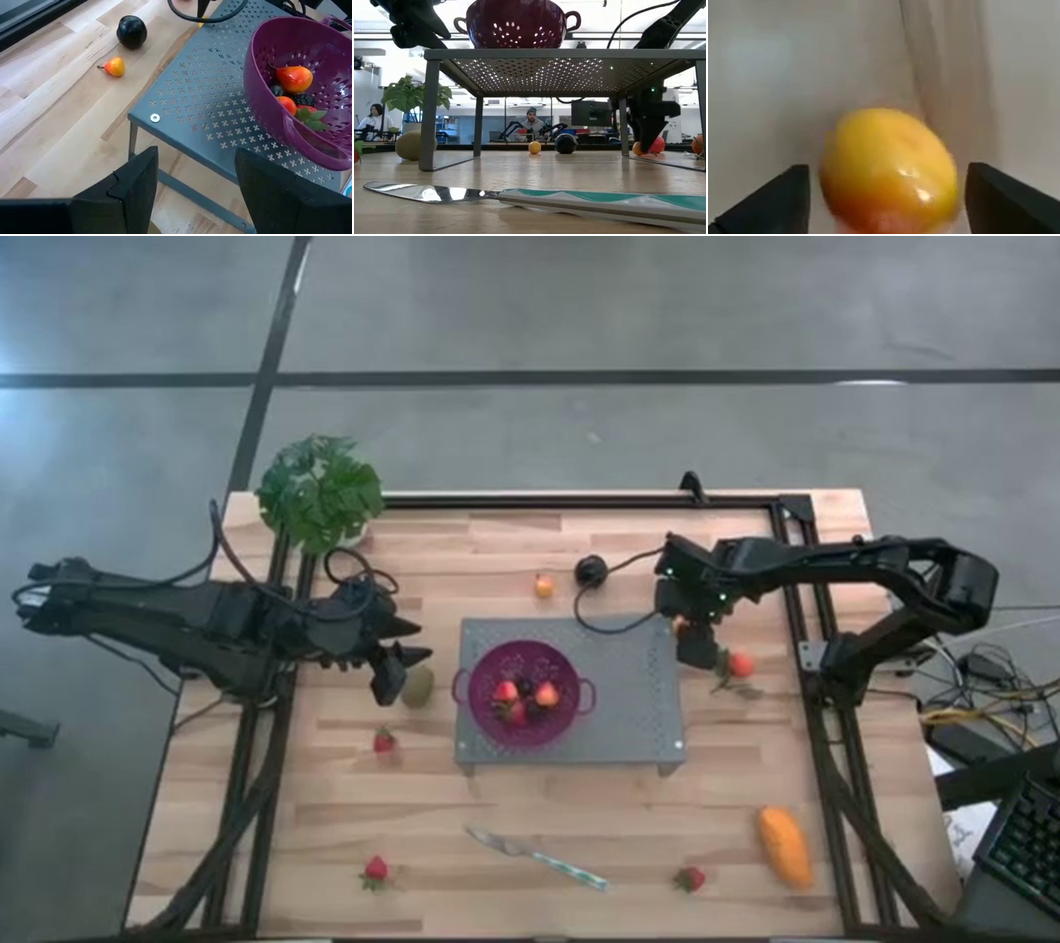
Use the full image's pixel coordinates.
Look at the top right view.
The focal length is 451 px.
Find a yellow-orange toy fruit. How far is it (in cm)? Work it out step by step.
Position in the image: (890, 176)
Edge pixels: (822, 193), (956, 181)
Apparent size = sqrt((956 - 822)**2 + (193 - 181)**2) = 135 px
Actual size ~ 3.0 cm
Distance from the camera = focal length * actual size / apparent size = 451 * 3.0 / 135 = 10.0 cm
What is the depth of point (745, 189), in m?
0.118
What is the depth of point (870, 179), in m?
0.093
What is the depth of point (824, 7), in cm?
11.0
